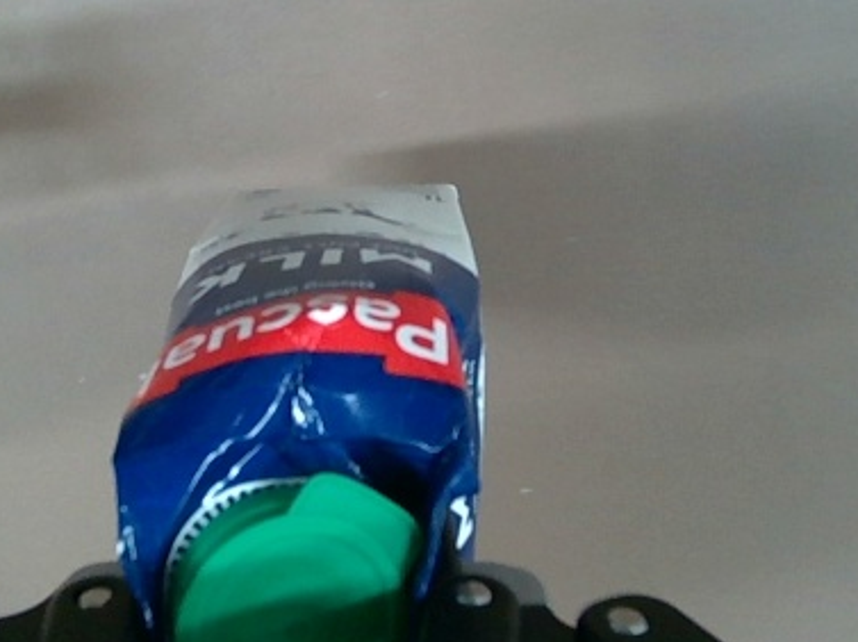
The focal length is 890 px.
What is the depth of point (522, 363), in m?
0.420
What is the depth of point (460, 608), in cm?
11.3
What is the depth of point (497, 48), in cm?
38.8
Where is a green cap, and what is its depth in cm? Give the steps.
Location: (290, 593)
Edge pixels: (168, 592), (404, 631)
Span in pixels = sqrt((404 - 168)**2 + (631 - 592)**2) = 239 px
Physical span ~ 3.1 cm
Depth = focal length * physical span / span in pixels = 890 * 3.1 / 239 = 11.5 cm
